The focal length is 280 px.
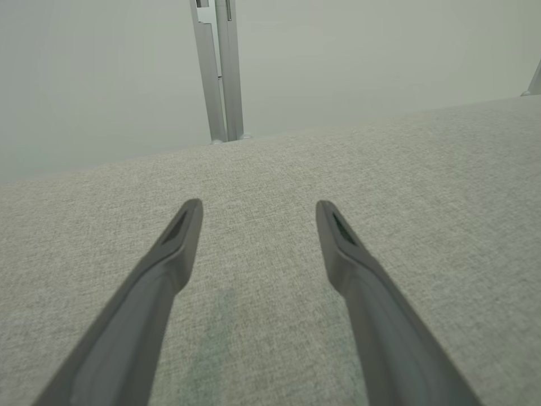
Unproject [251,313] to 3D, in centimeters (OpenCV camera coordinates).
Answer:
(-0.8, 4.8, 12.0)

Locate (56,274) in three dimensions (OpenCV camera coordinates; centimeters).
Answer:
(-11.3, 3.8, 13.7)

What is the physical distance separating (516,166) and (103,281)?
294 millimetres

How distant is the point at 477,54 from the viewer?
739 millimetres

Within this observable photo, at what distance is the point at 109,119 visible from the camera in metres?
0.50

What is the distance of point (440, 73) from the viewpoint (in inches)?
28.64

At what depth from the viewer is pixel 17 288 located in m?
0.13

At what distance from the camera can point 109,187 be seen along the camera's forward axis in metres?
0.21

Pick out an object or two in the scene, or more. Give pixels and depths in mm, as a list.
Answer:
- pale wall (59, 68): 424 mm
- metal post (226, 68): 533 mm

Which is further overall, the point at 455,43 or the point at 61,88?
the point at 455,43

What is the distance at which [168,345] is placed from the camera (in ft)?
0.36

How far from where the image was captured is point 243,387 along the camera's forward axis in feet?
0.32

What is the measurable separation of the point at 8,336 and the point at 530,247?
0.839ft

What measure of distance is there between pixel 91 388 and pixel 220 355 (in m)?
0.06

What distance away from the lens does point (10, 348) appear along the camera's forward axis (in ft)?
0.35

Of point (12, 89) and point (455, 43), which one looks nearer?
point (12, 89)

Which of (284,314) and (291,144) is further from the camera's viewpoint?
(291,144)

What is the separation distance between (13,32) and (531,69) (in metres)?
1.30
